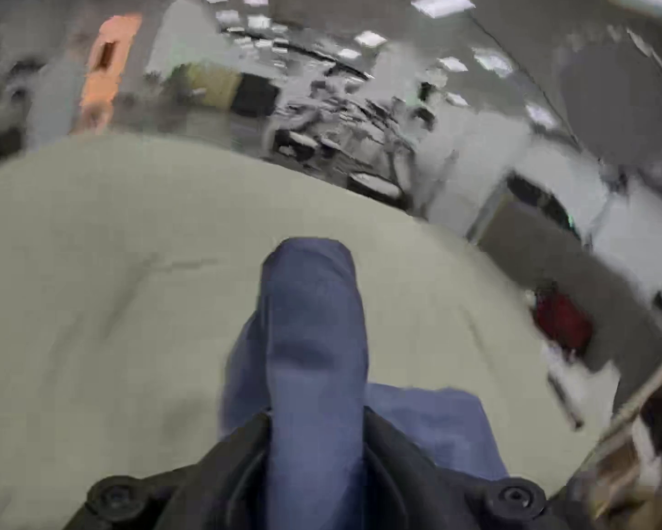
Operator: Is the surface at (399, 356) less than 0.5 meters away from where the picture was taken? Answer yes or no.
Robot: yes
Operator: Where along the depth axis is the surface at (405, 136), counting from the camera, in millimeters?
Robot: 2247 millimeters or so.
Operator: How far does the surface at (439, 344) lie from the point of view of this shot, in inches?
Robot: 15.6 inches.
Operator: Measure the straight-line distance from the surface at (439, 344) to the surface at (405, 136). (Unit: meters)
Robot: Approximately 2.362 meters.
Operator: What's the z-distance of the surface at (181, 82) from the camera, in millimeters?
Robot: Looks like 3986 millimeters.
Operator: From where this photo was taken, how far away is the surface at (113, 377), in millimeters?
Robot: It's roughly 160 millimeters from the lens.
